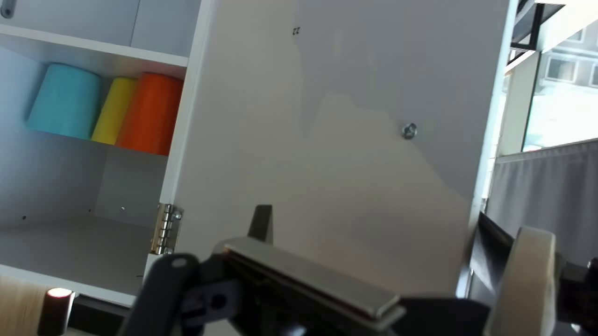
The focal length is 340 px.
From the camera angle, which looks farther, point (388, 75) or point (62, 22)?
point (62, 22)

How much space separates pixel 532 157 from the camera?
6.599ft

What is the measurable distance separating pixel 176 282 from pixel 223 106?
0.674 ft

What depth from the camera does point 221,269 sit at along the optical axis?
10.7 centimetres

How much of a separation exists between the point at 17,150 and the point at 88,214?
0.576ft

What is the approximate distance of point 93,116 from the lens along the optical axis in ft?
1.381

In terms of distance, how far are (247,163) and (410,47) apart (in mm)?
137

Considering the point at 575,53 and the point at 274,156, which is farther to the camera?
the point at 575,53

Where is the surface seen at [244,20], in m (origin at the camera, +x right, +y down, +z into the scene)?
(-0.045, -0.119, 0.275)

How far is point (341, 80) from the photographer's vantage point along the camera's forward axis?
21.4cm

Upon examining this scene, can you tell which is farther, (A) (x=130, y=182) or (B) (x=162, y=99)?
(A) (x=130, y=182)

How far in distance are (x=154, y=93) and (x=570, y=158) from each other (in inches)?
79.43

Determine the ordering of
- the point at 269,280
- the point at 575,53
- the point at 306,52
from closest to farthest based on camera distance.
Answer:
the point at 269,280 < the point at 306,52 < the point at 575,53

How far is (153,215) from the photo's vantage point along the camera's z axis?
562mm

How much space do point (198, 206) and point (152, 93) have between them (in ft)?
0.478

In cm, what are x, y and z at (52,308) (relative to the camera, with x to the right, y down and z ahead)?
(-137.7, 76.9, 189.8)

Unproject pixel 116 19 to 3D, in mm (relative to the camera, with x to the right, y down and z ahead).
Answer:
(-289, -236, 538)

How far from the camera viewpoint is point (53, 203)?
0.476 meters

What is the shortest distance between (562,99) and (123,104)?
2.716 metres

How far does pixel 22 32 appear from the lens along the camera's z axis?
326 mm

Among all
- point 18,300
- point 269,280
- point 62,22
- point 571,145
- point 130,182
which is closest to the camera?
point 269,280

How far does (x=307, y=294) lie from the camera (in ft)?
0.275

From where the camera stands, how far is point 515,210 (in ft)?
6.592
